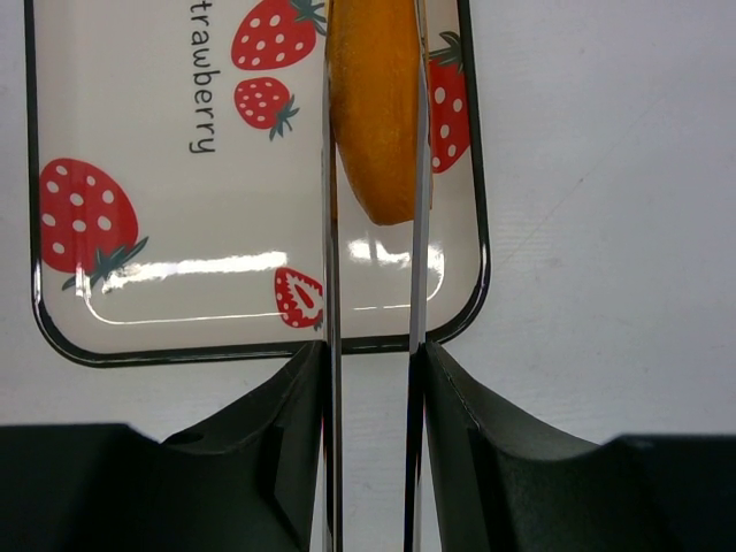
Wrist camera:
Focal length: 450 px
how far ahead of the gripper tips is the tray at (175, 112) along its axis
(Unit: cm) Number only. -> 17.6
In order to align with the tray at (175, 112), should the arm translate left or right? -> left
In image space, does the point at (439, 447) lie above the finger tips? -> no
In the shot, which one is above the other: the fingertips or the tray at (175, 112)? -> the tray at (175, 112)
